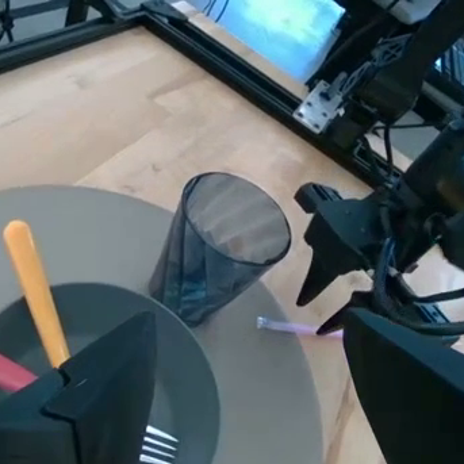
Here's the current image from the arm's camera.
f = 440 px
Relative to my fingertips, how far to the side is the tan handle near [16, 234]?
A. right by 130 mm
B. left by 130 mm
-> B
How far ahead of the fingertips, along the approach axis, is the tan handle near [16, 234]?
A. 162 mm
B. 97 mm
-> A
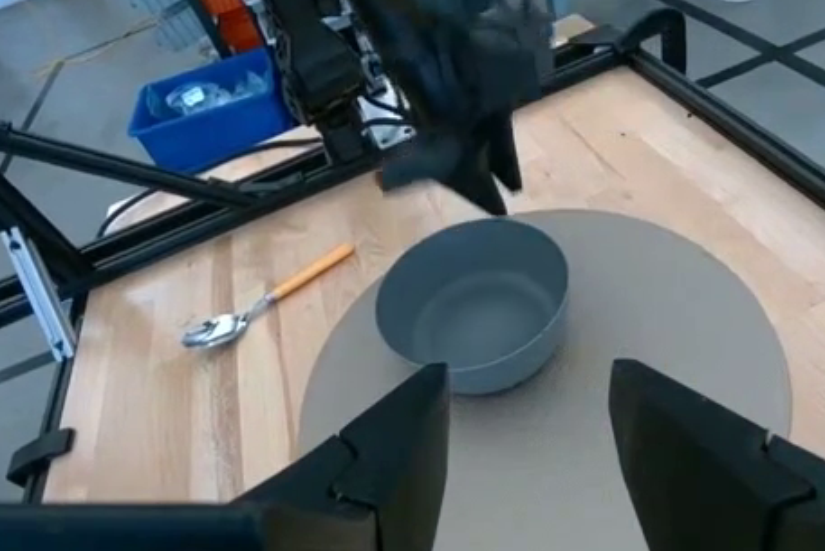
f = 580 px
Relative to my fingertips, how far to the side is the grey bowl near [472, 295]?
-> left by 14 mm
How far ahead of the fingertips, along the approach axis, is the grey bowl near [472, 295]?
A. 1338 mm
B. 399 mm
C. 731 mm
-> B
